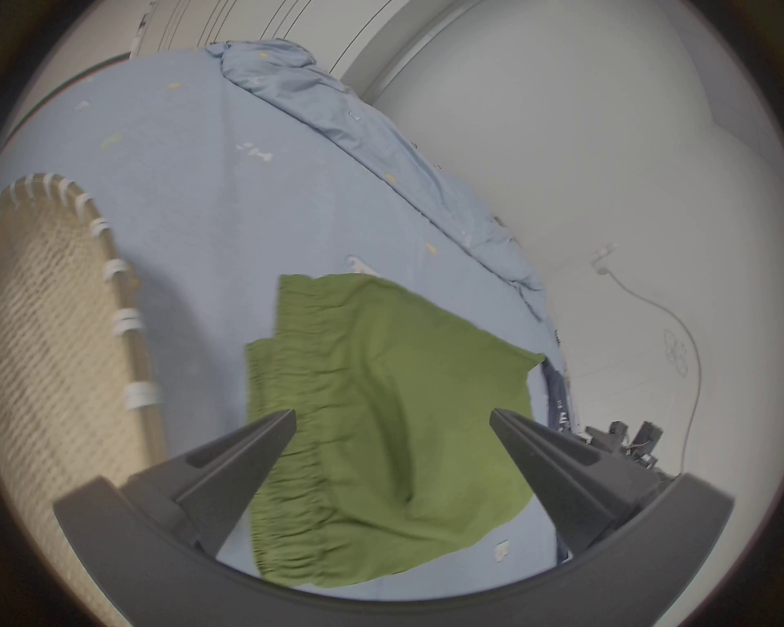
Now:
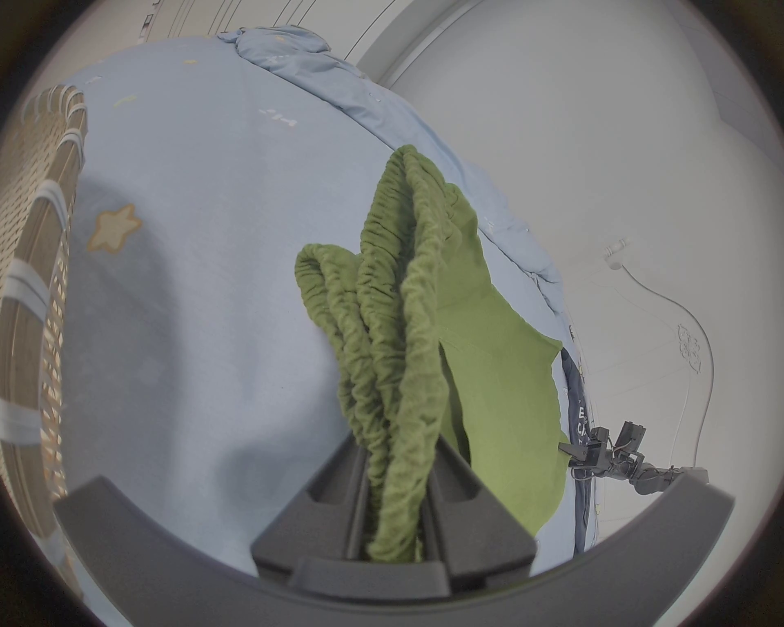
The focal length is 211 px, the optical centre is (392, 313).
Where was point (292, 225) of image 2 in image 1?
[263, 273]
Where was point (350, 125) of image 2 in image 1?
[327, 150]
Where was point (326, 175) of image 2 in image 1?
[296, 215]
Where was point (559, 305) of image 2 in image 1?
[542, 311]
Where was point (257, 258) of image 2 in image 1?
[235, 307]
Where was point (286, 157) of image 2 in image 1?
[260, 200]
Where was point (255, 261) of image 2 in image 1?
[232, 310]
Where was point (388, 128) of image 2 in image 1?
[366, 149]
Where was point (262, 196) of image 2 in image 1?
[237, 246]
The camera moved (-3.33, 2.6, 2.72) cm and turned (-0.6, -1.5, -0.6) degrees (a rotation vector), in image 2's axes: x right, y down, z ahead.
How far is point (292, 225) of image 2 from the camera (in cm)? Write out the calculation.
Same point in image 1: (263, 273)
Lens distortion: too large to triangulate
Depth by eye ≈ 13.7 cm
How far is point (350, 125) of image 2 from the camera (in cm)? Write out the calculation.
Same point in image 1: (327, 150)
Lens distortion: too large to triangulate
Depth by eye ≈ 28.8 cm
